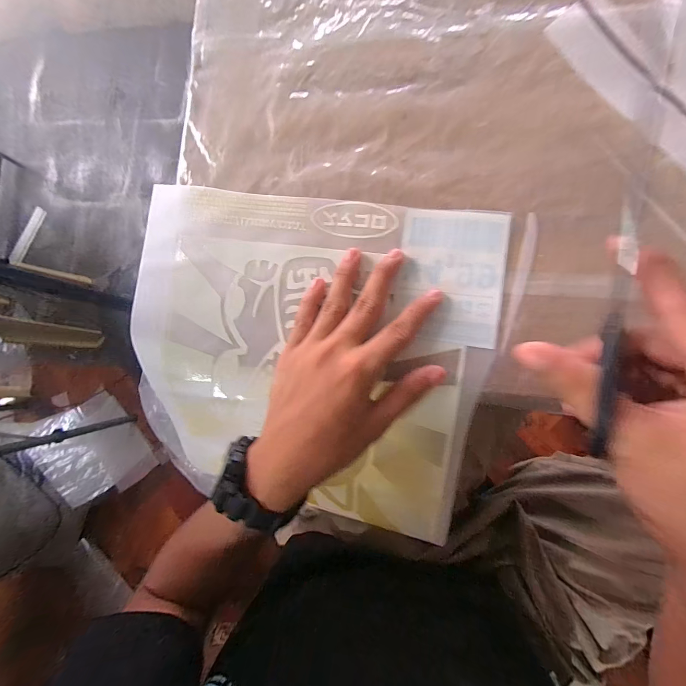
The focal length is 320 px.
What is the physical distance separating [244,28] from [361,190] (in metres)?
0.184

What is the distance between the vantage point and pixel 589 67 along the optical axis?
0.231 meters

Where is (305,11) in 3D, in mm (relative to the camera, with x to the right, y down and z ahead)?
(-32, -281, 270)

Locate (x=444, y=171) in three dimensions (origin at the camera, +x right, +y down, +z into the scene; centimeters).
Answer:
(7.7, -13.1, 24.4)

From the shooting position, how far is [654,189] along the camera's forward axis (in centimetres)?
22.0

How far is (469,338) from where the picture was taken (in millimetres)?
231

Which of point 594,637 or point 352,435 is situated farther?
point 594,637

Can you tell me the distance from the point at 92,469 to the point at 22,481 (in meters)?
0.184

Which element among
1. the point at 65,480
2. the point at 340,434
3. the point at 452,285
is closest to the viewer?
the point at 340,434

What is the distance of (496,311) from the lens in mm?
230

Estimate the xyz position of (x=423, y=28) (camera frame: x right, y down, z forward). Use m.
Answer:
(0.064, -0.250, 0.254)

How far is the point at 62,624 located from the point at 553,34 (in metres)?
1.935

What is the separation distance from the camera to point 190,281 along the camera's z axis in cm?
26.8

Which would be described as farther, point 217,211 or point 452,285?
point 217,211

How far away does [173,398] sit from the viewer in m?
0.299

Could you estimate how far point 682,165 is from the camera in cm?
21.4

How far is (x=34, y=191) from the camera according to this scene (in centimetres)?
127.8

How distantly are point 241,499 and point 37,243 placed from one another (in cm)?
168.1

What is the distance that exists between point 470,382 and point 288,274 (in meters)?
0.162

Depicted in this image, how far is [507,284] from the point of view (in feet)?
0.759

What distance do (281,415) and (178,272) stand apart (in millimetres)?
158

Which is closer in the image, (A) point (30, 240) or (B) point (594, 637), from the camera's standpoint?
(B) point (594, 637)

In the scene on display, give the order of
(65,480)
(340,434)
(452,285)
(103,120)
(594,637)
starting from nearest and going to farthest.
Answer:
(340,434), (452,285), (594,637), (65,480), (103,120)
